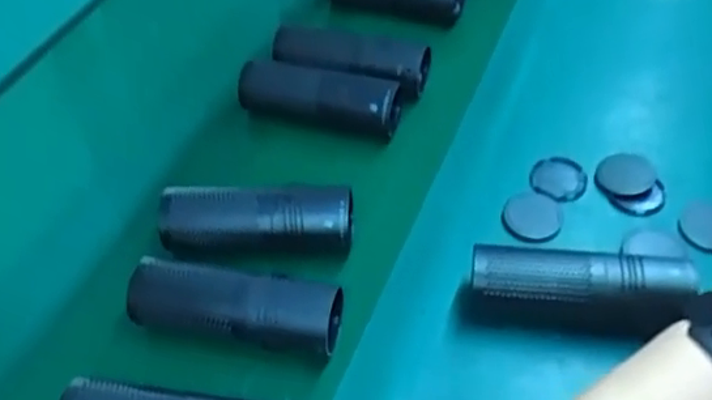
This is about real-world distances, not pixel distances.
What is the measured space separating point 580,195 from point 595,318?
16.0 centimetres

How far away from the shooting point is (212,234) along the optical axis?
630mm

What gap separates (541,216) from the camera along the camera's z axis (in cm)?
65.0

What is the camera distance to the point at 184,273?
578mm

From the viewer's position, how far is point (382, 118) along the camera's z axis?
28.88 inches

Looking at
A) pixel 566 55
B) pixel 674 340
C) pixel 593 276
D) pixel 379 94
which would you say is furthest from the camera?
pixel 566 55

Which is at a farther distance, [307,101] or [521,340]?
[307,101]

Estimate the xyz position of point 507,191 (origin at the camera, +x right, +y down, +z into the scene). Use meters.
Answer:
(0.144, -0.008, 0.699)

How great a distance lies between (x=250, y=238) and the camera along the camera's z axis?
2.074 feet

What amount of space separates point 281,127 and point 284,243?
0.602 feet

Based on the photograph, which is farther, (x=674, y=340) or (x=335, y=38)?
(x=335, y=38)

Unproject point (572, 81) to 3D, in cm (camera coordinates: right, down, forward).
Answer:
(24.5, -13.4, 83.1)

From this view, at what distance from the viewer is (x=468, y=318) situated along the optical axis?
1.833 feet

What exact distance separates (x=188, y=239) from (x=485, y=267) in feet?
0.83

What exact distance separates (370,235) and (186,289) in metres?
0.22

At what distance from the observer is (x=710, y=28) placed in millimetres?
985

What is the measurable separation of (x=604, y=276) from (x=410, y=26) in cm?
41.3

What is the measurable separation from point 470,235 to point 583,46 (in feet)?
1.19

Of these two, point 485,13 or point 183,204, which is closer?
point 183,204

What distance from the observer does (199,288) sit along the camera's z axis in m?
0.57

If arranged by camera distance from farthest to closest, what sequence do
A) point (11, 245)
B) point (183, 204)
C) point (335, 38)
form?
point (11, 245) → point (335, 38) → point (183, 204)

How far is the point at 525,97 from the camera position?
0.82 m

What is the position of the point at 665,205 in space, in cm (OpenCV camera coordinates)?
(27.2, 0.5, 64.7)
